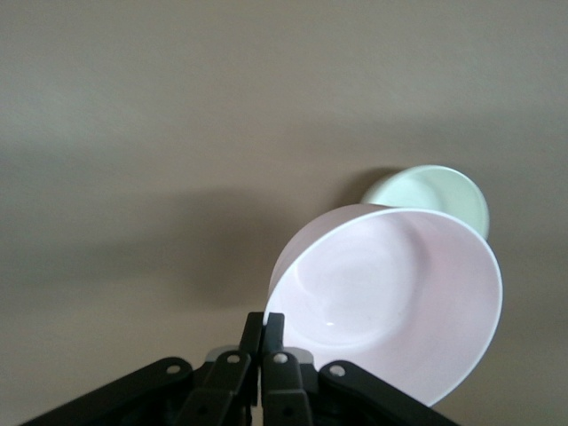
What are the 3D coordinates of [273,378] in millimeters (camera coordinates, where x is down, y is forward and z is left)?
(50, 106, 4)

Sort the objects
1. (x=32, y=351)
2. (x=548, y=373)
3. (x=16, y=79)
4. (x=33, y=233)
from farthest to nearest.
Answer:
(x=548, y=373) > (x=32, y=351) > (x=33, y=233) > (x=16, y=79)

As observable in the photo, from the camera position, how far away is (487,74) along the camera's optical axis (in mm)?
316

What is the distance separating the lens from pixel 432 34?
30.1cm

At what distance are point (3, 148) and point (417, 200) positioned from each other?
35.6 centimetres

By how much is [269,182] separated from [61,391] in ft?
0.948

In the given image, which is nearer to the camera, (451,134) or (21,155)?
(21,155)

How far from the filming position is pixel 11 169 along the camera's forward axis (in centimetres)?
28.1

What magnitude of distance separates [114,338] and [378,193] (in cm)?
28.3

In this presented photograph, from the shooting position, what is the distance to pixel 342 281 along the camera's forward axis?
0.689 ft

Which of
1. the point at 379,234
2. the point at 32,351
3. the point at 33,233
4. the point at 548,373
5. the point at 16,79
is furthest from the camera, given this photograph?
the point at 548,373

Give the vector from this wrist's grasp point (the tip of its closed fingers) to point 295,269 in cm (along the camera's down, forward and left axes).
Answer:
(-3.1, 4.3, -1.6)

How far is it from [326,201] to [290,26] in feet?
0.503

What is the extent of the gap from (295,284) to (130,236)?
17.8 cm

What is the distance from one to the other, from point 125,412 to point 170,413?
1.9 cm

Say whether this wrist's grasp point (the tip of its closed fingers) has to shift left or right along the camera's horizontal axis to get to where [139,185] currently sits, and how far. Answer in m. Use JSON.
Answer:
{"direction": "left", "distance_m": 0.117}

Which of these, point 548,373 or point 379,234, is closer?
point 379,234

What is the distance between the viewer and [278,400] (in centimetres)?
8.9

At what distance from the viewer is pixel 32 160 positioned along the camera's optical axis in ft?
0.923

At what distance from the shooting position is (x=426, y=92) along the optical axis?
31.2cm

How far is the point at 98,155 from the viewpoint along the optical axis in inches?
11.32

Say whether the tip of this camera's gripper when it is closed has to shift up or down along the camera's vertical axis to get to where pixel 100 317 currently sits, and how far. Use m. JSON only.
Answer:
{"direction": "down", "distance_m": 0.032}

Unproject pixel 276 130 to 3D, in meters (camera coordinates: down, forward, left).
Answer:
(-0.075, 0.302, 0.009)

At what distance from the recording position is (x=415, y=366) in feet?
0.627

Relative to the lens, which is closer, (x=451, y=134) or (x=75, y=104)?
(x=75, y=104)

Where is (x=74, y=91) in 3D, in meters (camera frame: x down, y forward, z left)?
(-0.100, 0.273, 0.171)

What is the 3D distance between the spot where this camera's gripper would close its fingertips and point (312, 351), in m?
0.055
